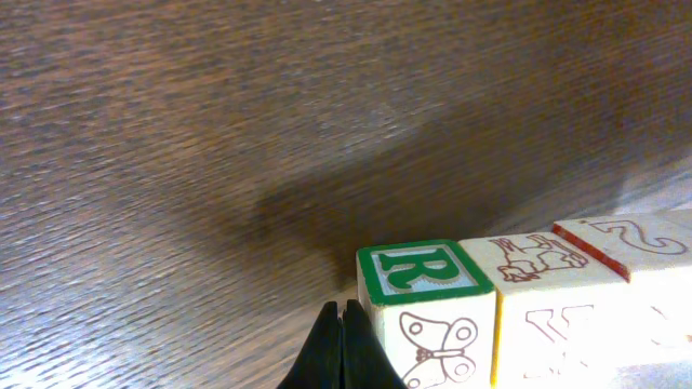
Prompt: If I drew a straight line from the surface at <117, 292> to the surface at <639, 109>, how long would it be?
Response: I get 7.2 in.

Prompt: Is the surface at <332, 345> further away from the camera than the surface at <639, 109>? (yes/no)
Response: no

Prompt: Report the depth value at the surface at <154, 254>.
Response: It's 3.4 in away.

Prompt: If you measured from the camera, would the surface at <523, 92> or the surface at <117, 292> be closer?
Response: The surface at <117, 292> is the nearer one.

